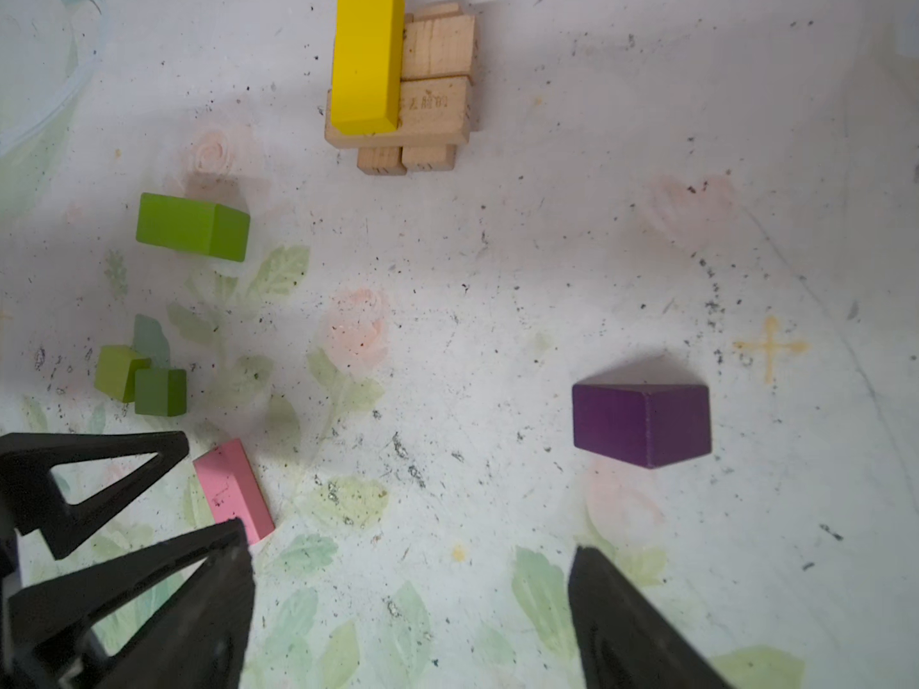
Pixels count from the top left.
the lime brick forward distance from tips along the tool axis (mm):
192
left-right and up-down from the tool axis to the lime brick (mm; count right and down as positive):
(-127, -22)
